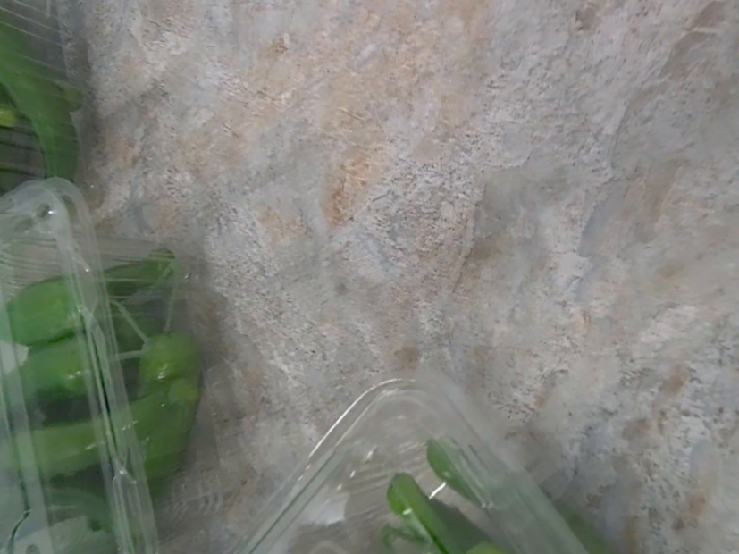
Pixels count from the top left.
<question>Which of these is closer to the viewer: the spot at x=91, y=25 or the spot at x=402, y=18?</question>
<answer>the spot at x=402, y=18</answer>
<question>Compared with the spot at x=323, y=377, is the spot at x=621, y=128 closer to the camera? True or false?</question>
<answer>true</answer>
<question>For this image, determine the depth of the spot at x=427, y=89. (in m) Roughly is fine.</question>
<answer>0.20 metres</answer>
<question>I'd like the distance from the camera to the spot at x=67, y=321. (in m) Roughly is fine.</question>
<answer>0.22 metres</answer>
